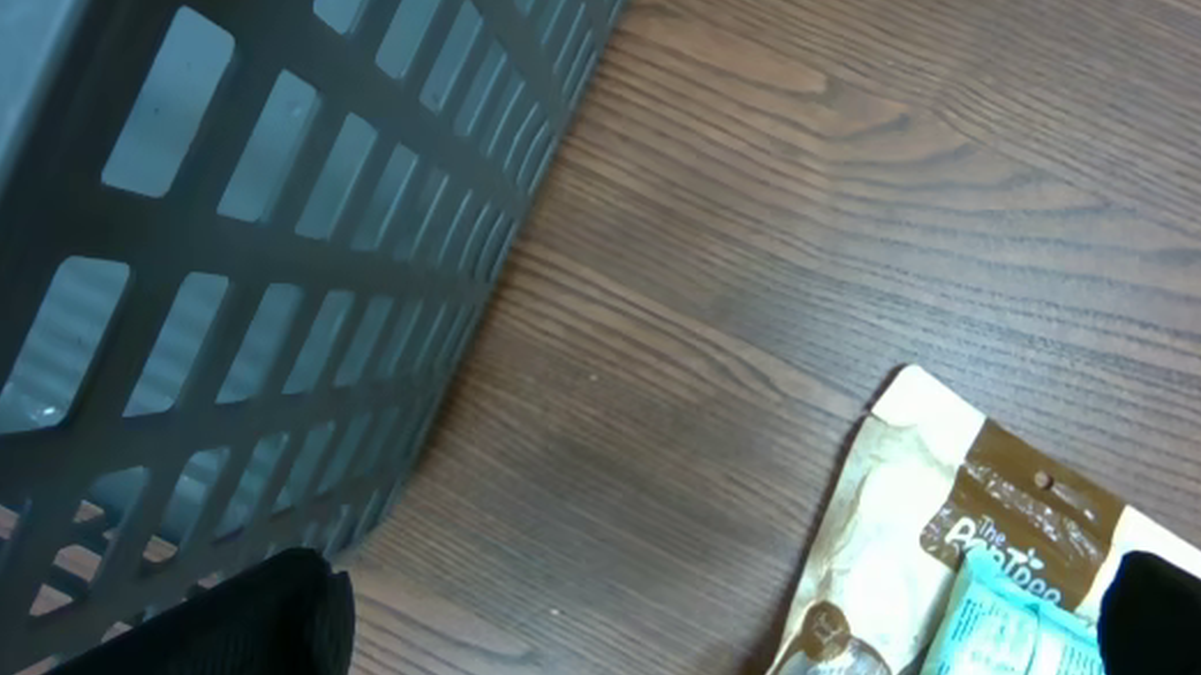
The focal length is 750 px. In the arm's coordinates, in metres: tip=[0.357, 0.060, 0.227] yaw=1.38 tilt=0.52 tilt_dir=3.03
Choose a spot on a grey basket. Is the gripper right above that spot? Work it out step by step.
Grey basket: pixel (386, 77)
Where the gripper would land: (722, 440)
Gap right in the image ~ -0.071 m
Gap up in the image ~ 0.092 m
Image right, in the arm's axes = (cos(yaw), sin(yaw)) = (cos(1.38), sin(1.38)) = (0.190, 0.982)
Image up, in the arm's axes = (-sin(yaw), cos(yaw)) = (-0.982, 0.190)
Move = gap right * image right + gap up * image up = -0.071 * (0.190, 0.982) + 0.092 * (-0.982, 0.190) = (-0.104, -0.052) m
New position = tip + move = (0.357, 0.060) + (-0.104, -0.052) = (0.253, 0.008) m
Length of the move = sqrt((-0.104)**2 + (-0.052)**2) = 0.116 m
Lined up (within 0.02 m)? 0.116 >= 0.02, so no
